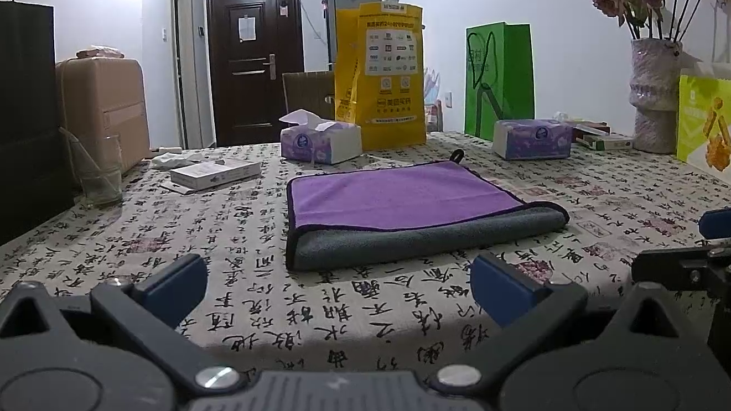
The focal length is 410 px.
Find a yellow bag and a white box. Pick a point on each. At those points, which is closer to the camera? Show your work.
Yellow bag: pixel (377, 67), depth ≈ 82.0 cm
White box: pixel (205, 175), depth ≈ 63.5 cm
Depths: 63.5 < 82.0
Closer to the camera: white box
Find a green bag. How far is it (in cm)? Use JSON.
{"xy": [497, 50], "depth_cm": 85.8}
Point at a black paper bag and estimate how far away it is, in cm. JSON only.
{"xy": [5, 175], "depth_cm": 41.1}
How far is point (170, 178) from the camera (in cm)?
70.6
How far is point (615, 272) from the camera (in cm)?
29.5
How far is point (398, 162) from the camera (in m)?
0.76
